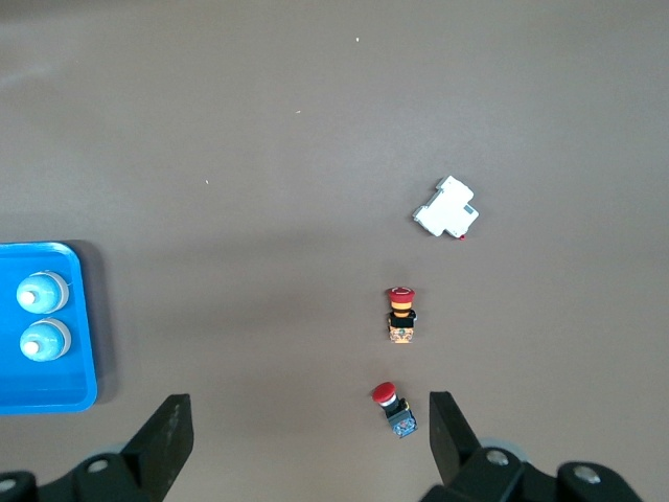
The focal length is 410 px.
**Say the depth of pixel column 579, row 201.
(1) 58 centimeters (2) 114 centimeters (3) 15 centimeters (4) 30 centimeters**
1

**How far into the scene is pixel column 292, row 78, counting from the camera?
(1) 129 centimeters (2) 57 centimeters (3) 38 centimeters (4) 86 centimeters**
2

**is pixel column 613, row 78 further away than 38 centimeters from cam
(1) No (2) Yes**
2

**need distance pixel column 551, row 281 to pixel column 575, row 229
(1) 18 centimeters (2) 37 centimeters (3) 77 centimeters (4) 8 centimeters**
4

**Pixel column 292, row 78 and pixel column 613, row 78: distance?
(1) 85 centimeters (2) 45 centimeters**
2

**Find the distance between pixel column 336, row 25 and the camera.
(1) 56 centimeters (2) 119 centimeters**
1

